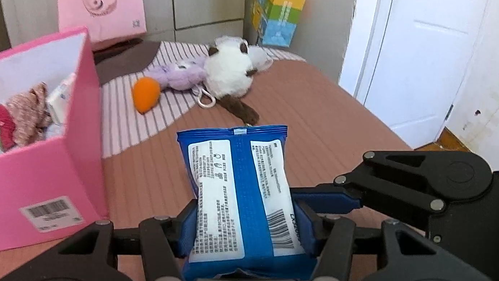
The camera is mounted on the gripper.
[INFO] the pink paper bag near <107, 3> depth value: 75.0cm
[INFO] farther target (the pink box near <46, 186>, the orange soft ball near <147, 88>): The orange soft ball
[INFO] distance from the orange soft ball near <147, 88> to the white plush near <227, 67>: 11.3cm
[INFO] the purple plush near <183, 75> observed depth: 36.9cm
